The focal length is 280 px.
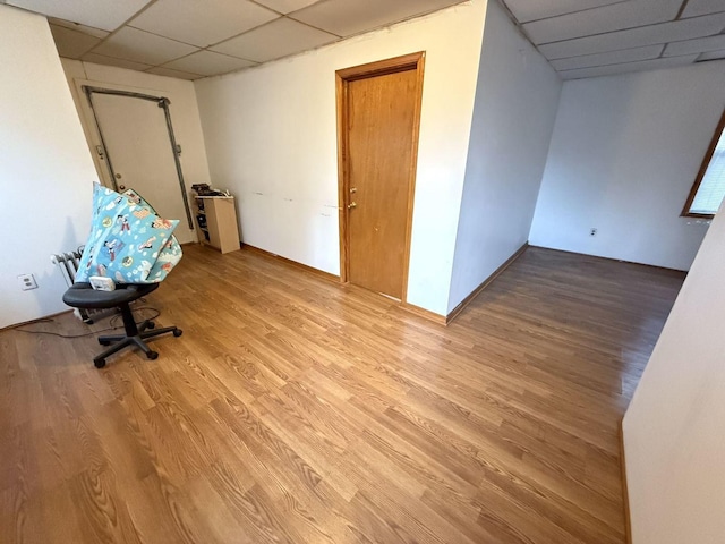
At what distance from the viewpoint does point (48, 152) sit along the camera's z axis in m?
2.35

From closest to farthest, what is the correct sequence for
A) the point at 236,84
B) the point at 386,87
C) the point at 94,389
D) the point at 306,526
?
1. the point at 306,526
2. the point at 94,389
3. the point at 386,87
4. the point at 236,84

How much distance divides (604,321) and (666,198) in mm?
2423

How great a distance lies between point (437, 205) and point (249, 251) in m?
3.25

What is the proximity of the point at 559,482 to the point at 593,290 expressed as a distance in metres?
2.74

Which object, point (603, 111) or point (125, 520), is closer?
point (125, 520)

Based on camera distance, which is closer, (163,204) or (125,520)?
(125,520)

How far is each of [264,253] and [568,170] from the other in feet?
15.5

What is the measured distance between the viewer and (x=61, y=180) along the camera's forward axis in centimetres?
245

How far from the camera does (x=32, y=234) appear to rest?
240cm

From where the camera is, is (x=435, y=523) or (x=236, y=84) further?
(x=236, y=84)

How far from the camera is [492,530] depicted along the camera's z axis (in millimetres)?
1167

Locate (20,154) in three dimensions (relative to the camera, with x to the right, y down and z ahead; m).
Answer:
(-2.71, -0.93, 2.25)

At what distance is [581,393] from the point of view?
6.09 ft

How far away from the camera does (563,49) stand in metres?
2.67

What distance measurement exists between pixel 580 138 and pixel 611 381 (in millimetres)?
3684

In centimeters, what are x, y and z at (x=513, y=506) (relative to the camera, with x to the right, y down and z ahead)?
(67, 103, 125)

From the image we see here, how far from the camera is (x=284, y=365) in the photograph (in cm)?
207

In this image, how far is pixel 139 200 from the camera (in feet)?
6.68

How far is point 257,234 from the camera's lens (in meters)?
4.30

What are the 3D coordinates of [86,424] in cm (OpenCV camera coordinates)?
(-156, 86, 160)

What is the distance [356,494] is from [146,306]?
2.71 meters

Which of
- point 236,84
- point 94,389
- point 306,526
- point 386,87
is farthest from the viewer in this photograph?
point 236,84
